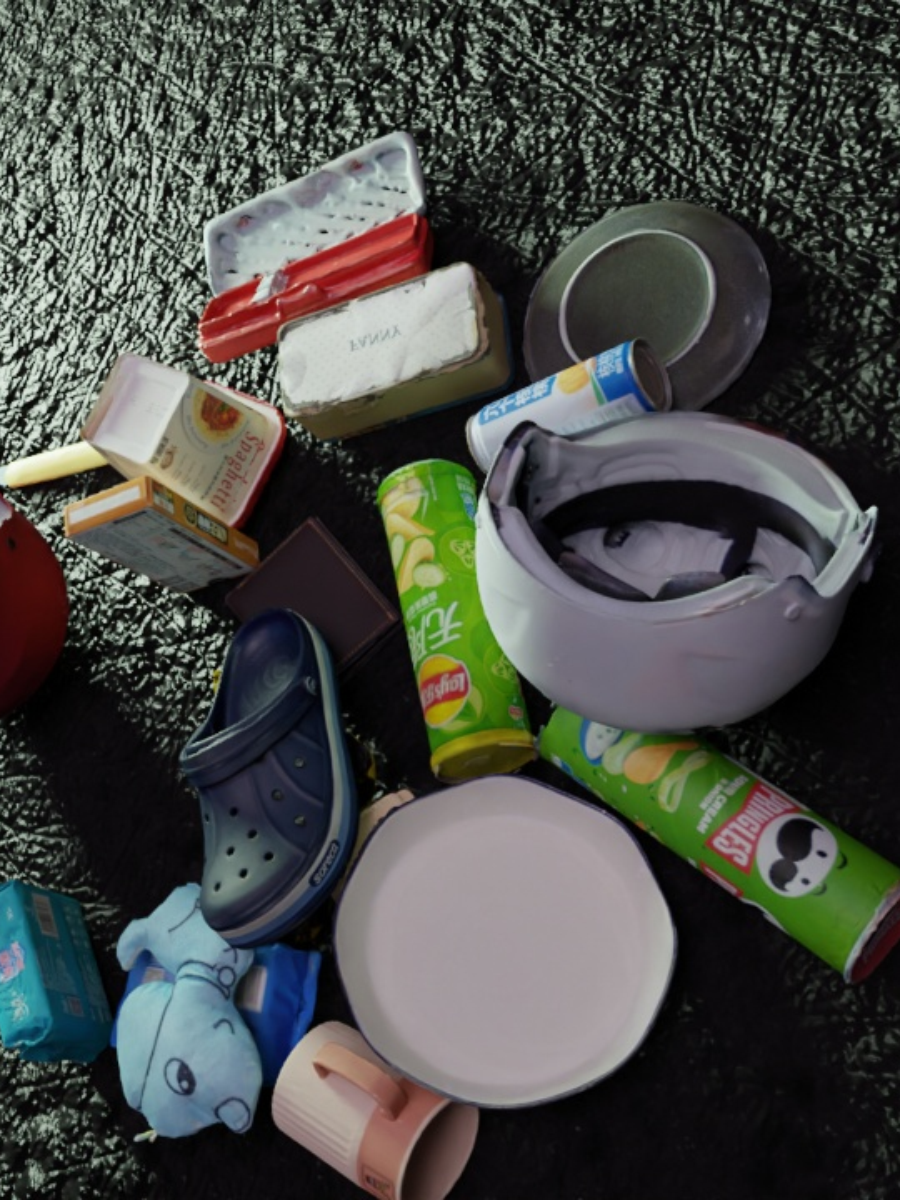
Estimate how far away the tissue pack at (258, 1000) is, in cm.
105.9
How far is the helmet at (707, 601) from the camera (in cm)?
91.6
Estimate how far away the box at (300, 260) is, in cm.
121.5
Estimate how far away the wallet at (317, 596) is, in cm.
113.4
